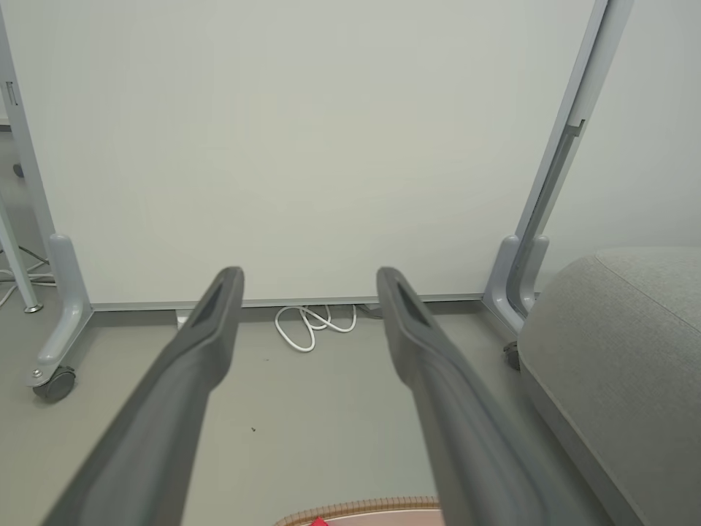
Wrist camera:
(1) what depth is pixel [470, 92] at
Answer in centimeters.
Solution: About 66.0 centimeters from the camera.
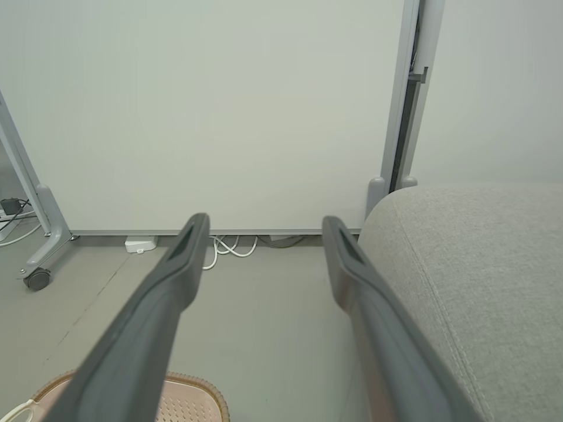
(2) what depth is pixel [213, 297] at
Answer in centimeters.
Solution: About 73.5 centimeters from the camera.
